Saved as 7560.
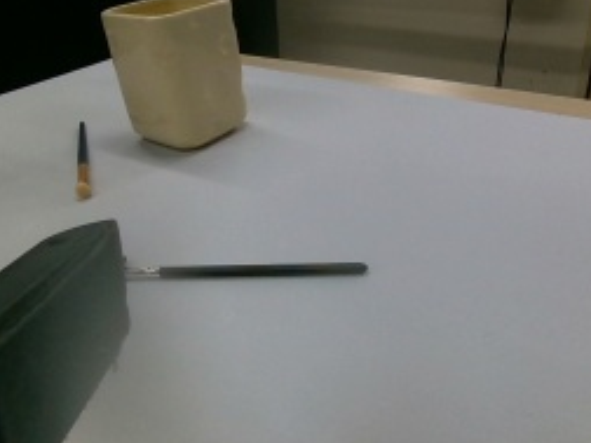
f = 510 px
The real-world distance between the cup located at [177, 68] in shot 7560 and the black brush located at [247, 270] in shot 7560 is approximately 18.7 centimetres.
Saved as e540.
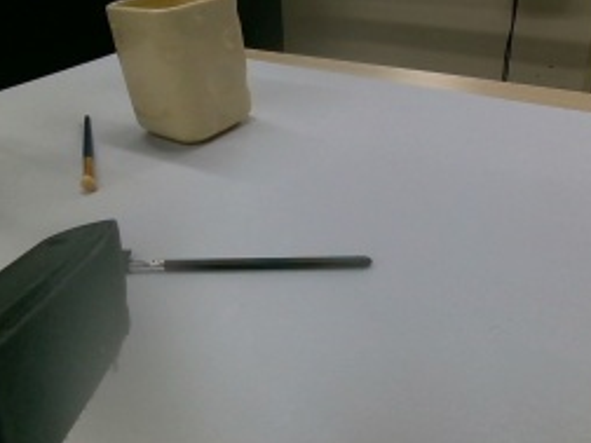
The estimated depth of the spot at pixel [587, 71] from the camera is 133.3 centimetres.
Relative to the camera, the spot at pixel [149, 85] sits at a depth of 40.9 centimetres.
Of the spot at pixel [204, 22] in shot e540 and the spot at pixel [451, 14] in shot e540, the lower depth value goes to the spot at pixel [204, 22] in shot e540.
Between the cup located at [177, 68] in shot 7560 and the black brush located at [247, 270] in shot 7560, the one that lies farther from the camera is the cup.
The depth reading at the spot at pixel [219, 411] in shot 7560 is 21.2 centimetres.
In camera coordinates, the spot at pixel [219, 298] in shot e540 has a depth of 26.7 centimetres.
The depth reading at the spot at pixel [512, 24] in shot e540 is 137.7 centimetres.
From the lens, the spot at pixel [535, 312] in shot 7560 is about 23.6 centimetres away.
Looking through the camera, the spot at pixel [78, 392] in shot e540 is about 7.7 centimetres away.
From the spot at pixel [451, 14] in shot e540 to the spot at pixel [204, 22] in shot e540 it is 128.8 centimetres.
